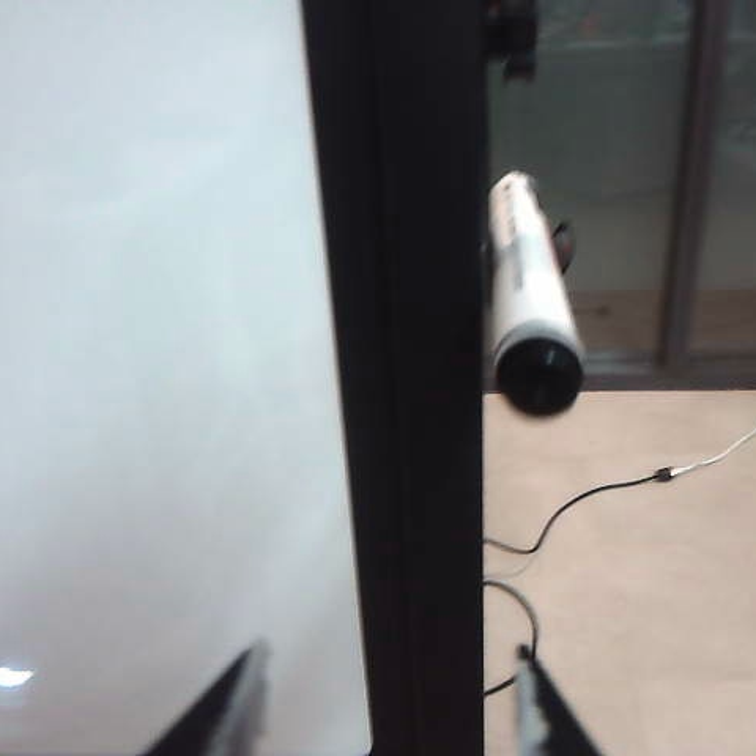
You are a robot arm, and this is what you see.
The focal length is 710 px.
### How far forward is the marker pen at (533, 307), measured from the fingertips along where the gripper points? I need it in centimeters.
5.5 cm

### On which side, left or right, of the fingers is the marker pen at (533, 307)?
right

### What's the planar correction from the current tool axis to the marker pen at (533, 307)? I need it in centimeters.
right by 2.1 cm / up by 2.4 cm

